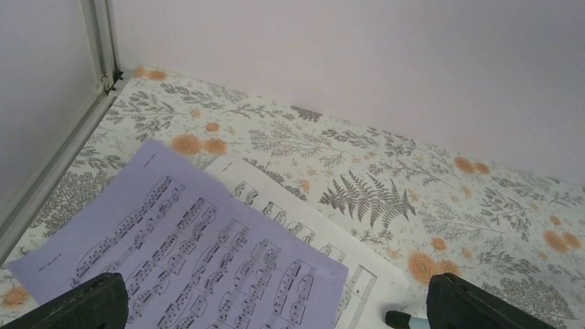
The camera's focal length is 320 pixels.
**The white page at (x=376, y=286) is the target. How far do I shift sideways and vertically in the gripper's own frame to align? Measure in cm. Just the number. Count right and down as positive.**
[12, 22]

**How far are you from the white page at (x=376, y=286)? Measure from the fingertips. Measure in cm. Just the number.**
34

